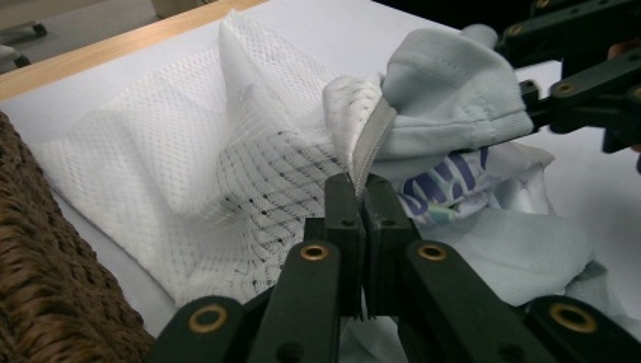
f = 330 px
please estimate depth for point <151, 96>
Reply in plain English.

30.9 centimetres from the camera.

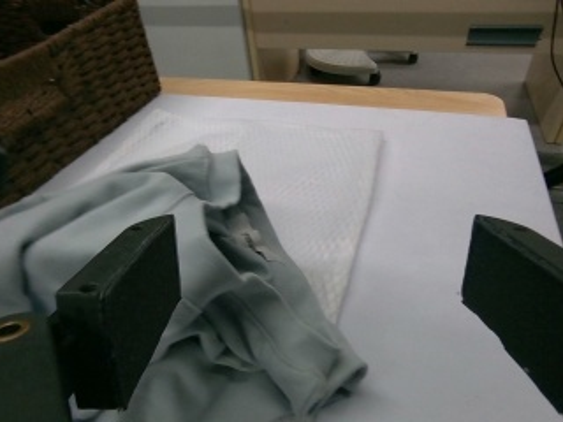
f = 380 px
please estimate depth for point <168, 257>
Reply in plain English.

8.7 centimetres from the camera.

